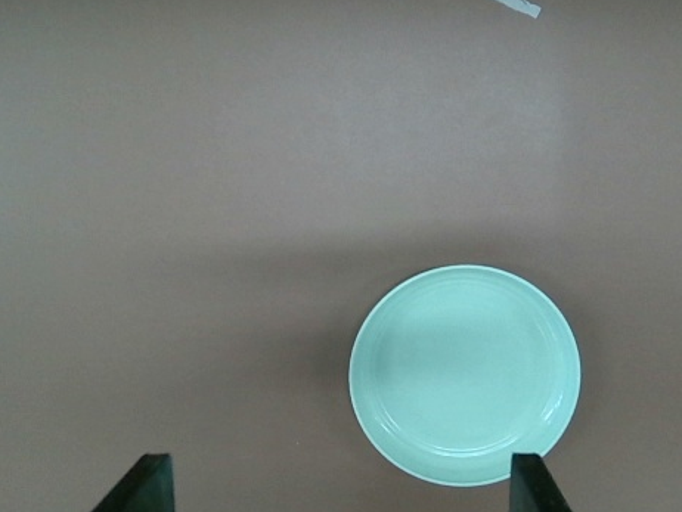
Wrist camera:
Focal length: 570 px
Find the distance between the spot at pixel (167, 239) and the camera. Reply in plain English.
In this image, the depth of the spot at pixel (167, 239) is roughly 51.9 cm.
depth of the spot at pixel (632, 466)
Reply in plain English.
The depth of the spot at pixel (632, 466) is 50.5 cm.
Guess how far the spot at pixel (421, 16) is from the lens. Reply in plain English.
From where the picture was taken, the spot at pixel (421, 16) is about 47.2 cm away.
